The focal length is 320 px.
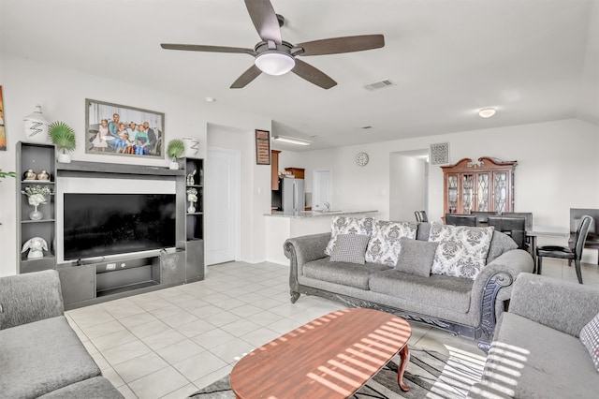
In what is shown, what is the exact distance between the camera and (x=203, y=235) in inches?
179

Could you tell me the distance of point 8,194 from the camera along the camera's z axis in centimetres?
322

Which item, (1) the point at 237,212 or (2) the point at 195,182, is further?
(1) the point at 237,212

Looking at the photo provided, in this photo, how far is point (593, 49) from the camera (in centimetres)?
288

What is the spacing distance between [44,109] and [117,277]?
210cm

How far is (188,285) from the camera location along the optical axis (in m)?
4.29

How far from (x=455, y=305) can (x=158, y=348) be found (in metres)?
2.37

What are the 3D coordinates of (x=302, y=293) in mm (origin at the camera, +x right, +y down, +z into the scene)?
(36, 1037, 3490)

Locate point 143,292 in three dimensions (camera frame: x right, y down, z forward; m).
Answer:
(-1.94, 1.16, 3.95)

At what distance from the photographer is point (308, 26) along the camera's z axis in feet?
8.84

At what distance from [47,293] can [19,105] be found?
242cm

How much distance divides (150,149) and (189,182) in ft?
2.20

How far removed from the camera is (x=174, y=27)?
2748 mm

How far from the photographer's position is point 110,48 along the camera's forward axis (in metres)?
3.12

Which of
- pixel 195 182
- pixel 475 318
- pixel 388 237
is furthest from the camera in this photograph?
pixel 195 182

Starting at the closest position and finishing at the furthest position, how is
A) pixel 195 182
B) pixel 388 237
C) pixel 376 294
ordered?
1. pixel 376 294
2. pixel 388 237
3. pixel 195 182

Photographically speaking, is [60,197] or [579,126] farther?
[579,126]

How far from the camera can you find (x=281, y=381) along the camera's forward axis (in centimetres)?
142

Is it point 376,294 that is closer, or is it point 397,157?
point 376,294

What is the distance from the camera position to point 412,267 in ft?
9.89

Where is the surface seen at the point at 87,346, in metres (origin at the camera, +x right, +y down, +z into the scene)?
(-1.71, 1.18, 2.56)

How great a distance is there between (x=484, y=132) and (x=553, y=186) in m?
1.62

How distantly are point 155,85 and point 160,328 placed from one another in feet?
9.82
